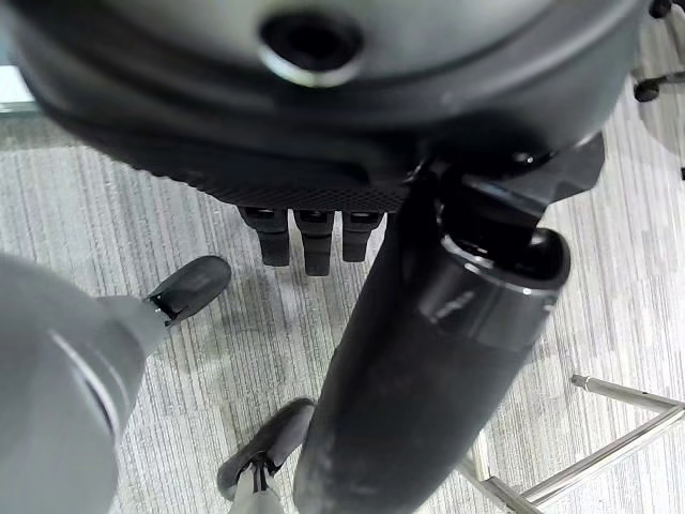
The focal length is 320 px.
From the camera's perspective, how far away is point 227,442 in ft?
1.914

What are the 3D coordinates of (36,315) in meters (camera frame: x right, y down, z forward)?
(-0.143, 0.020, 0.143)

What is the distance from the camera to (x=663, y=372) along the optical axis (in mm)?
936

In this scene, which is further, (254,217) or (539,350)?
(539,350)

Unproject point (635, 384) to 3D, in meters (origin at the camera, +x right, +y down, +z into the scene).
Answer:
(0.777, 0.322, 0.898)

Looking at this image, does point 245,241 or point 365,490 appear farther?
point 245,241

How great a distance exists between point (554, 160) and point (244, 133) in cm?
5.6

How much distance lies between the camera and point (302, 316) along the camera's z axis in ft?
2.046

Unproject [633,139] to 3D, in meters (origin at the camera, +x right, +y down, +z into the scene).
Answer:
(0.788, -0.371, 0.917)

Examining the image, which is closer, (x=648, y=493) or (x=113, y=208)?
(x=113, y=208)

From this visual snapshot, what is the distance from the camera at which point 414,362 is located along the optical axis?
0.213 feet

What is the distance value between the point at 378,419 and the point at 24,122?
2.370 ft

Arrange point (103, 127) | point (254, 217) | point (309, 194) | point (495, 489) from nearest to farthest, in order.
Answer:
point (103, 127), point (309, 194), point (254, 217), point (495, 489)

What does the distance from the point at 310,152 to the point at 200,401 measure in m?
0.633

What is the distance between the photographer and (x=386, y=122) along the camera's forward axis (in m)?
0.052

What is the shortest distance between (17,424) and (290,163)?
0.446 ft

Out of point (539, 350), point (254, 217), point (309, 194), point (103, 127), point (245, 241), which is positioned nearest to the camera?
point (103, 127)

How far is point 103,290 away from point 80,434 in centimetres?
49.3

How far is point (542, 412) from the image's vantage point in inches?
30.95

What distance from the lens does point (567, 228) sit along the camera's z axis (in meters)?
0.821

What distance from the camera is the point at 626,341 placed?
2.911 feet

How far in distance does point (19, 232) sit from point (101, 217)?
0.373 feet

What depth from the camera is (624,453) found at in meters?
0.486
